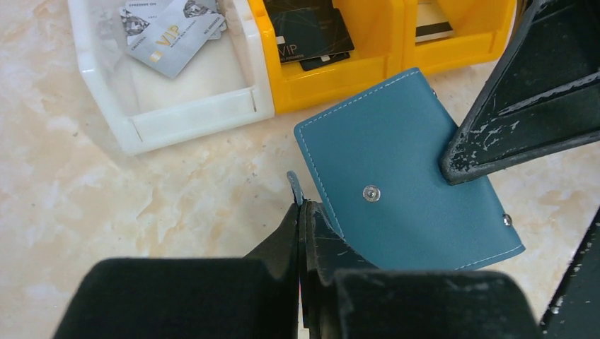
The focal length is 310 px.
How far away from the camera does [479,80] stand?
33.2 centimetres

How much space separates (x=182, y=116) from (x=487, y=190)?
207 mm

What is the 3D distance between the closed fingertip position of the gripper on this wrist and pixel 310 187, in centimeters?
12.0

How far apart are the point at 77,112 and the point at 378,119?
0.854ft

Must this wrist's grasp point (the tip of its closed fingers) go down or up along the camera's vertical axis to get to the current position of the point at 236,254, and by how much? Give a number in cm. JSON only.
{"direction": "down", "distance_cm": 4.9}

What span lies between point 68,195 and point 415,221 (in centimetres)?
26.1

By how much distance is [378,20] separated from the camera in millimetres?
270

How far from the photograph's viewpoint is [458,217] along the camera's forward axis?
0.495ft

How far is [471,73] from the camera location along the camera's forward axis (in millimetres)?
333

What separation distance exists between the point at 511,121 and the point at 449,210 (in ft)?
0.161

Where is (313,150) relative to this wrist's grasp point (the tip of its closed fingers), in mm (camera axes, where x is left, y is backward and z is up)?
(-5, -26, 30)

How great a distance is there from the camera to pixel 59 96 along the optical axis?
0.875ft

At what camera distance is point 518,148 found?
0.136m

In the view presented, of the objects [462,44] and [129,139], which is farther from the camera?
[462,44]

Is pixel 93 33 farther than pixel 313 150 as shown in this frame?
Yes

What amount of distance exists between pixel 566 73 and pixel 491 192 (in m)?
0.059

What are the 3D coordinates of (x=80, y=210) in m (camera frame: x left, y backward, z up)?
(0.178, -0.239, -0.033)

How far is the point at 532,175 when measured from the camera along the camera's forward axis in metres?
0.302

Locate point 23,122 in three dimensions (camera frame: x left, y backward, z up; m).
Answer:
(0.238, -0.256, 0.040)

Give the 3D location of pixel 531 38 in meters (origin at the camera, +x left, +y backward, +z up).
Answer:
(-0.099, -0.131, 0.057)

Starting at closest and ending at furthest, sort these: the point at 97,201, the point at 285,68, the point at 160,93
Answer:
the point at 97,201 < the point at 160,93 < the point at 285,68

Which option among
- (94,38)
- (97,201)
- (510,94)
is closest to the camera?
(510,94)

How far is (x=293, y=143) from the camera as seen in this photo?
281 millimetres

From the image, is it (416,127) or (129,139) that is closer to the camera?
(416,127)

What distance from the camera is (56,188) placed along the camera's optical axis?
24.3cm

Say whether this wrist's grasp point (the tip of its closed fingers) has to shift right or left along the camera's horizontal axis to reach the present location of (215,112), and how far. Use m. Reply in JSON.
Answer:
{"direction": "left", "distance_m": 0.070}

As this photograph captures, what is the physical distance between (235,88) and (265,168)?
83mm
